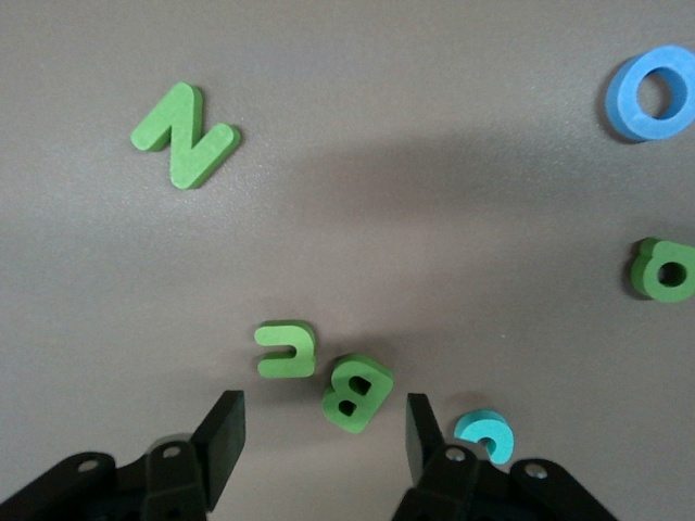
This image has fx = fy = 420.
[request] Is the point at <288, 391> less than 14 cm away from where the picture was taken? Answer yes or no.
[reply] no
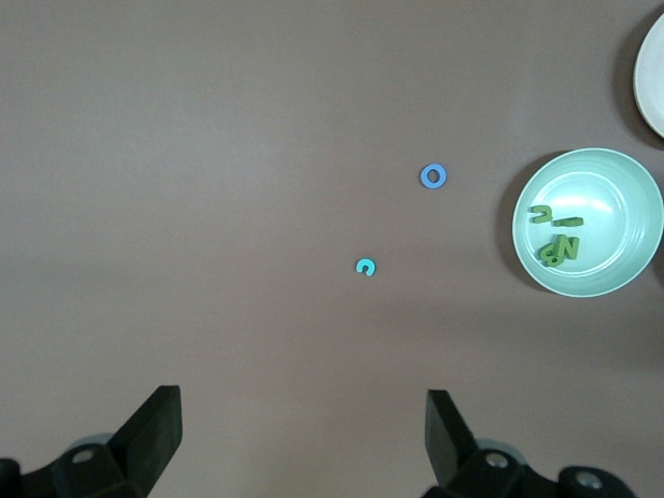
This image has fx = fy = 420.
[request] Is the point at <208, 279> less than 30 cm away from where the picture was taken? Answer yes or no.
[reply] no
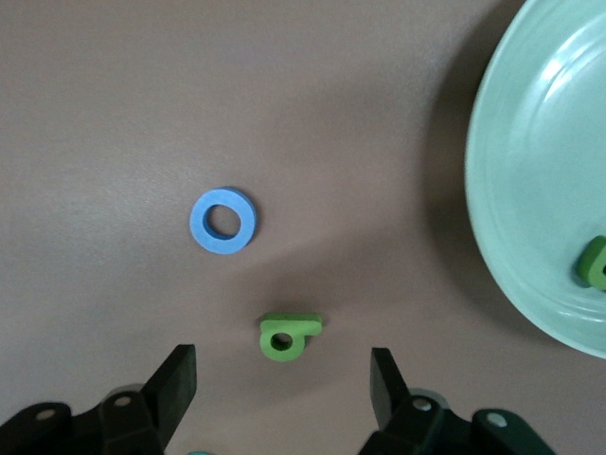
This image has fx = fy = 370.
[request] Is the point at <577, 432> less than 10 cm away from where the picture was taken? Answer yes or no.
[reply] no
